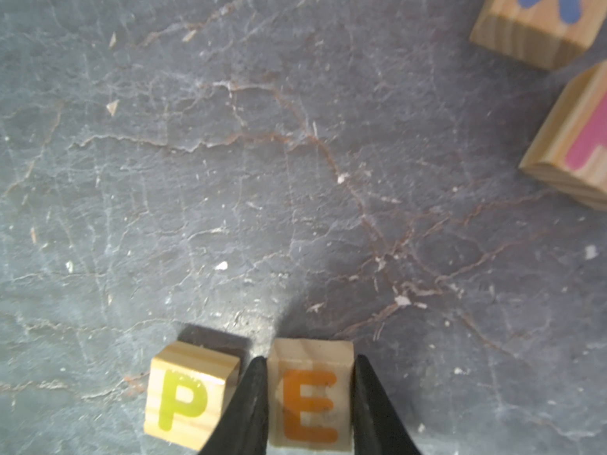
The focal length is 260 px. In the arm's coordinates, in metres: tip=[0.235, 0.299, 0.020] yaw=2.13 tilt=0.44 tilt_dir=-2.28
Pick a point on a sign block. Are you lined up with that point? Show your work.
Sign block: pixel (544, 33)
Spot straight below the gripper: (313, 377)
Error right in the picture ≈ 0.067 m
Error up in the picture ≈ 0.104 m
Picture right, in the arm's axes = (cos(yaw), sin(yaw)) = (cos(2.13), sin(2.13)) = (-0.531, 0.848)
Picture up, in the arm's axes = (-sin(yaw), cos(yaw)) = (-0.848, -0.531)
Move = error right × picture right + error up × picture up = 0.067 × (-0.531, 0.848) + 0.104 × (-0.848, -0.531) = (-0.124, 0.002) m
Target = tip + move = (0.235, 0.299) + (-0.124, 0.002) = (0.111, 0.301) m
Length of the move = √((-0.124)² + 0.002²) = 0.124 m
Lined up (within 0.02 m)? 0.124 ≥ 0.02, so no
